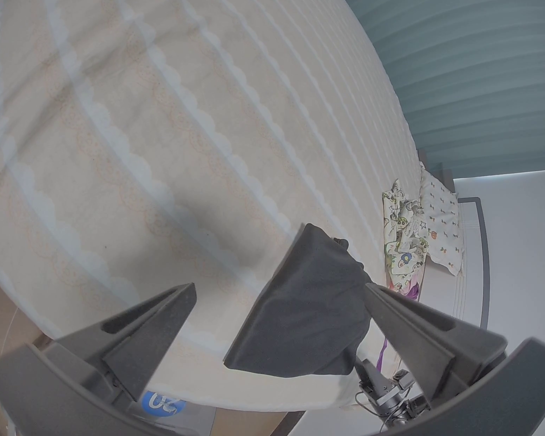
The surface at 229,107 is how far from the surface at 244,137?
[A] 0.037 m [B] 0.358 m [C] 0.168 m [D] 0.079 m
[A] 0.037 m
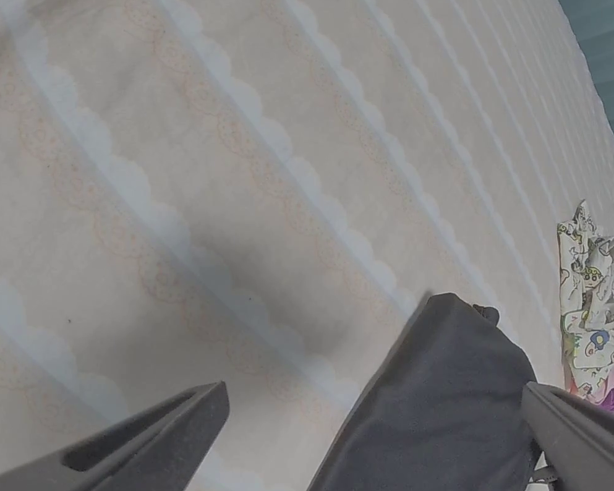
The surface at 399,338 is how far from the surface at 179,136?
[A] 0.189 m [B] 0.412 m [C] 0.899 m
[A] 0.189 m
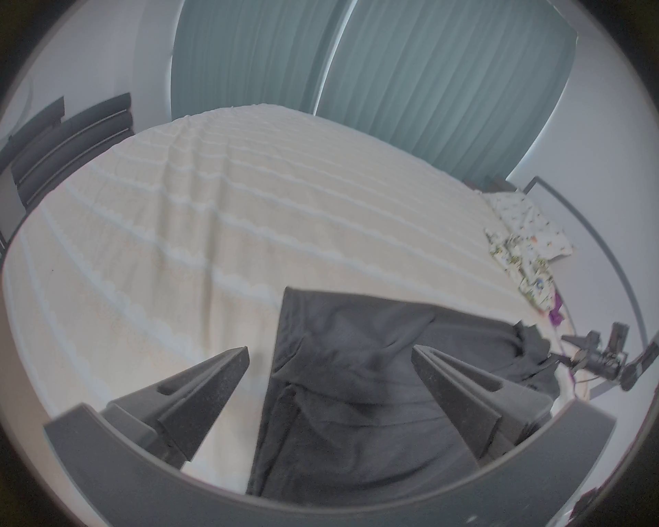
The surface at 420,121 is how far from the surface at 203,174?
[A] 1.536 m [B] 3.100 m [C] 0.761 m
[A] 1.536 m
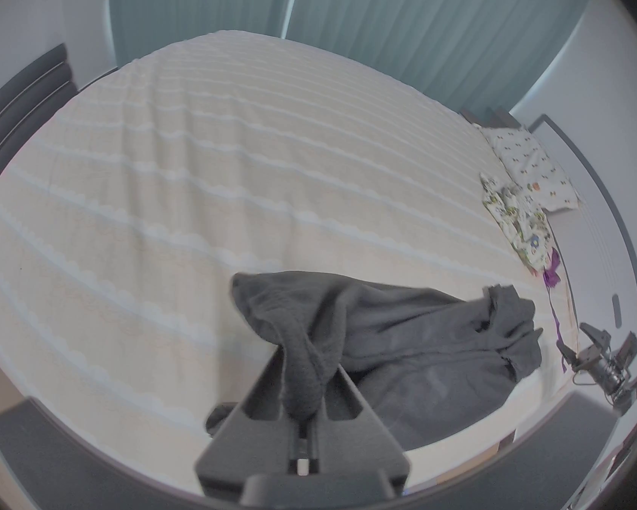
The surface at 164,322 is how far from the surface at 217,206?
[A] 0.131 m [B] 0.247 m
[A] 0.131 m
